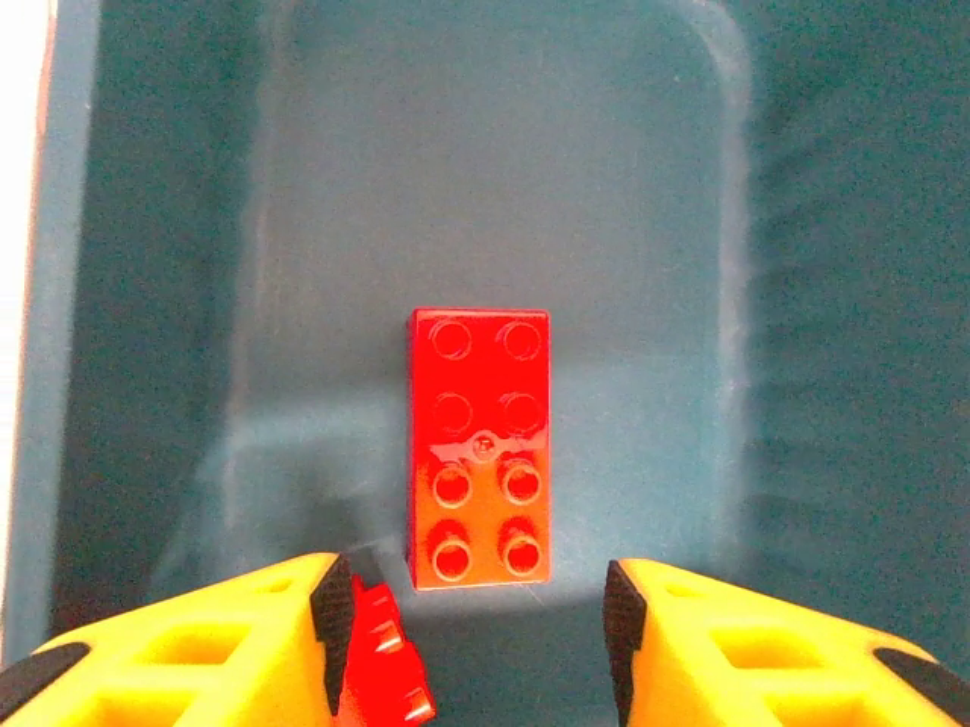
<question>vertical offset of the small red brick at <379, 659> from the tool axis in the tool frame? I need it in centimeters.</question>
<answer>3.6 cm down</answer>
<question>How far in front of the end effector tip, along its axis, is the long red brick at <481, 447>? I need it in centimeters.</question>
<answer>4.3 cm</answer>
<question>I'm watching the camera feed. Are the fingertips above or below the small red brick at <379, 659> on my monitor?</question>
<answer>above</answer>
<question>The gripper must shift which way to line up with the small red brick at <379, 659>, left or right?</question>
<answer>left</answer>
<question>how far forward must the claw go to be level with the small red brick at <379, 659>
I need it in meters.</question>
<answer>0.015 m</answer>
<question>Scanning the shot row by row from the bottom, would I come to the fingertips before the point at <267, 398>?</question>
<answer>yes</answer>
